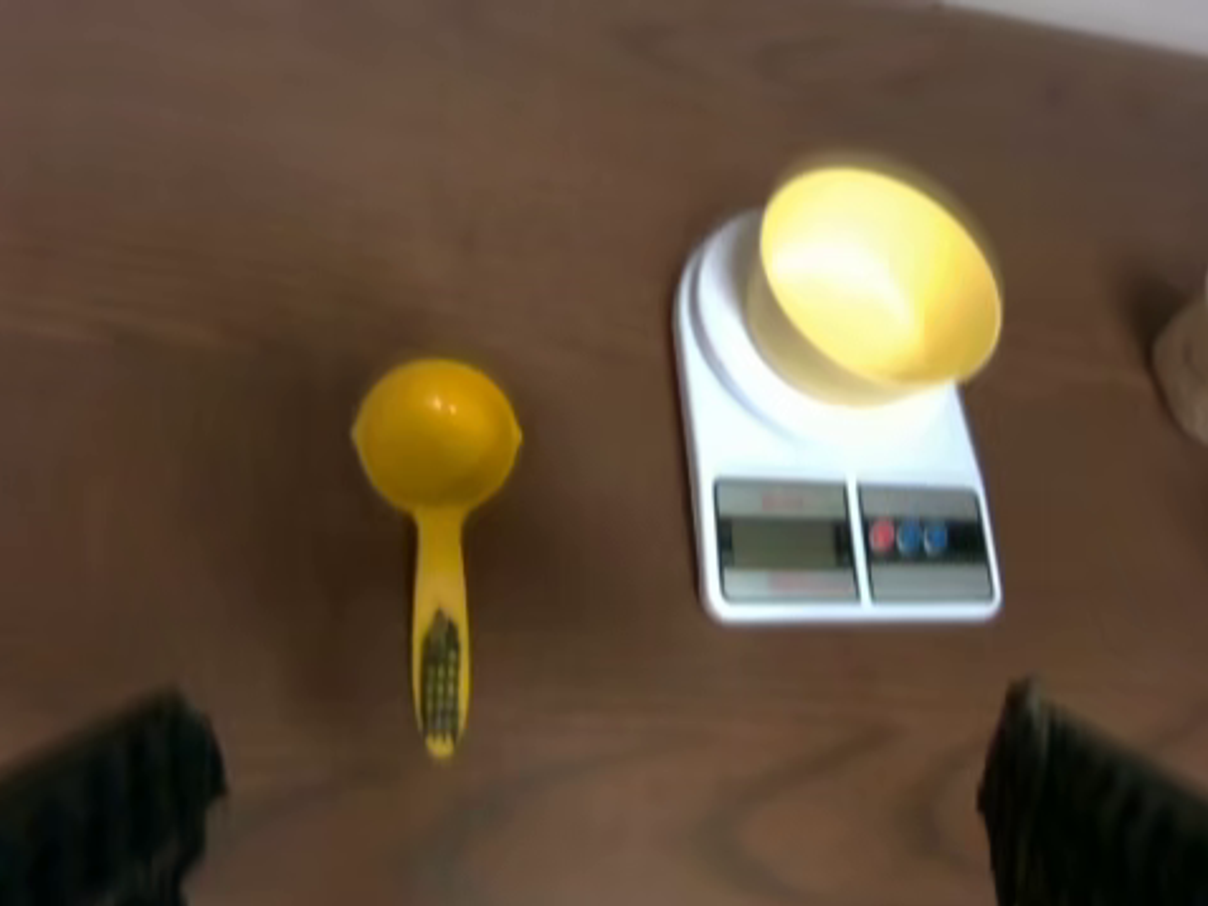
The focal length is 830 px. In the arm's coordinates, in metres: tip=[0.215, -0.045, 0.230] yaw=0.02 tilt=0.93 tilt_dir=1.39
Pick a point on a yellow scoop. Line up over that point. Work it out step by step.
Yellow scoop: at (434, 428)
Going straight down, the gripper lands at: (435, 816)
Error right in the picture ≈ -0.015 m
Error up in the picture ≈ 0.149 m
Picture right, in the arm's axes = (cos(yaw), sin(yaw)) = (cos(0.02), sin(0.02)) = (1.000, 0.020)
Picture up, in the arm's axes = (-sin(yaw), cos(yaw)) = (-0.020, 1.000)
Move = error right · picture right + error up · picture up = -0.015 · (1.000, 0.020) + 0.149 · (-0.020, 1.000) = (-0.018, 0.149) m
New position = tip + move = (0.215, -0.045) + (-0.018, 0.149) = (0.197, 0.104) m
Distance to move = √((-0.018)² + 0.149²) = 0.150 m
Lined up before moving (within 0.02 m)? 0.150 ≥ 0.02, so no
